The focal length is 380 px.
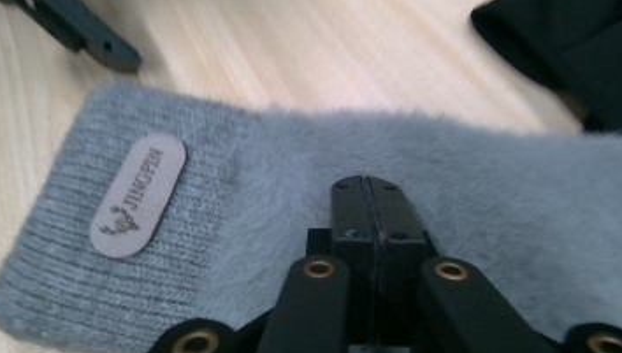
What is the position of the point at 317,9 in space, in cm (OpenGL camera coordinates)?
(0.3, 7.7, -17.6)

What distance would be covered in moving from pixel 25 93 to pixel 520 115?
208mm

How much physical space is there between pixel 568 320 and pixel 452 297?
5.1 centimetres

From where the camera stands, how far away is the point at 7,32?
0.188m

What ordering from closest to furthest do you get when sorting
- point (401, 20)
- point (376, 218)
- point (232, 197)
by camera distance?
point (376, 218)
point (232, 197)
point (401, 20)

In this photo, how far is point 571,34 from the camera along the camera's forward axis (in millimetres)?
142

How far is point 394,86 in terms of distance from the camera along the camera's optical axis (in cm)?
15.5

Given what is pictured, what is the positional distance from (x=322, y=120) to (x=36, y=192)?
113 mm

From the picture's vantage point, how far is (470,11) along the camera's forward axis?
167 mm

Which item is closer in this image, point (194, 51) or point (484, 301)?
point (484, 301)

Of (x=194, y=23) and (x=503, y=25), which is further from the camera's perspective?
(x=194, y=23)

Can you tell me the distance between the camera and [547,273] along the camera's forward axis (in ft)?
0.309

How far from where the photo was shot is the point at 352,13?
173 mm

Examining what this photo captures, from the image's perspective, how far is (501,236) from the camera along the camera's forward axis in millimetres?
100

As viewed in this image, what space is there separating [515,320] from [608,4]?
153mm

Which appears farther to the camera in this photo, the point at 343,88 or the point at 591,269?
the point at 343,88

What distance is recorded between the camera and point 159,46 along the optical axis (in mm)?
176

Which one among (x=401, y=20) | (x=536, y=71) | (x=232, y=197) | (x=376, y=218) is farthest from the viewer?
(x=401, y=20)

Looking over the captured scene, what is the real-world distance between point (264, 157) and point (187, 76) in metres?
0.066

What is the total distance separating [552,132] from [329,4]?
0.110 metres

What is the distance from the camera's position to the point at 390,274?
7.5 centimetres

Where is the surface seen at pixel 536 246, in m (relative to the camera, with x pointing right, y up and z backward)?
(0.059, -0.018, -0.098)

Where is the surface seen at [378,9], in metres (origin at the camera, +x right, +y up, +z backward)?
(0.031, 0.076, -0.173)
